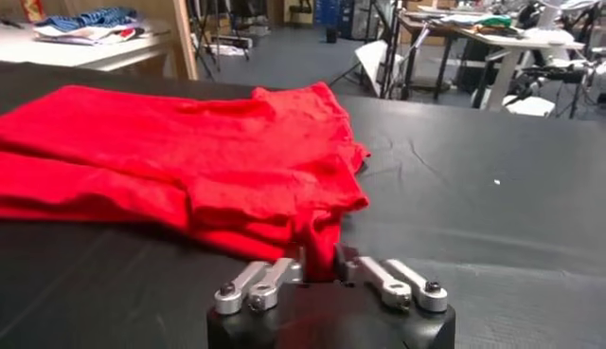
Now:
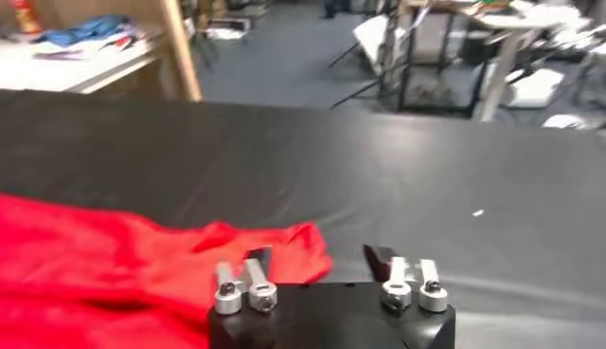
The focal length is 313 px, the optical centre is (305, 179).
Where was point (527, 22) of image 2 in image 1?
[526, 41]
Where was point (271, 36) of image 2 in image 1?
[273, 55]
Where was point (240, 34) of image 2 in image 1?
[243, 51]
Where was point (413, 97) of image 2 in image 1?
hidden
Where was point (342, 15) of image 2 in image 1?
[342, 41]
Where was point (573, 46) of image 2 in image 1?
[572, 65]
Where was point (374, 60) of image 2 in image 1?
[374, 79]
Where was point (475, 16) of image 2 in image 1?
[477, 34]
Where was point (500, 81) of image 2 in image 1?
[498, 99]
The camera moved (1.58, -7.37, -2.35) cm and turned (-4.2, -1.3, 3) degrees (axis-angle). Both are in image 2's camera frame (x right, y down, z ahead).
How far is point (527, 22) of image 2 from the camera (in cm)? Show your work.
Match in image 1: (526, 41)
Lens distortion: small
Corrected for the turn = (526, 41) rotated by (4.2, 1.3, -3) degrees = (537, -2)
Shift in y = -2 - 22 = -24 px
Pixels from centre = -2 - 179 = -181 px
Depth = (focal length * move down - pixels from centre * move ahead) / shift = (313 * (-7.37) - (-181) * (-2.35)) / (-24) = (-2306.81 - 425.35) / (-24) = -2732.16 / (-24) = 113.8 cm
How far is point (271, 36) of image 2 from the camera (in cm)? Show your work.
Match in image 1: (273, 55)
Lens distortion: small
Corrected for the turn = (273, 55) rotated by (4.2, 1.3, -3) degrees = (272, 30)
Shift in y = 30 - 36 = -6 px, too small to triangulate
Depth: about 431.8 cm
